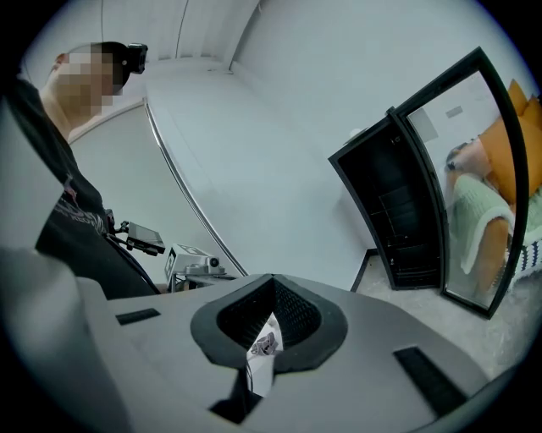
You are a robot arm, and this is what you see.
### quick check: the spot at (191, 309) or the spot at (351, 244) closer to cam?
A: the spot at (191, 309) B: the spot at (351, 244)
A

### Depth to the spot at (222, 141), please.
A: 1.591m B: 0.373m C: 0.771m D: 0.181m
C

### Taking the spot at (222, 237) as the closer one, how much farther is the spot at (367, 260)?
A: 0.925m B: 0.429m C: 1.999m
B

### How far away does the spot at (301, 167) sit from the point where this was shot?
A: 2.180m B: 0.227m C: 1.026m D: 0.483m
C

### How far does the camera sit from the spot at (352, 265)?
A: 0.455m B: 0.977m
B

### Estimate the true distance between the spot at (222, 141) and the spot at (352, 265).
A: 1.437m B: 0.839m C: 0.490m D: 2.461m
A

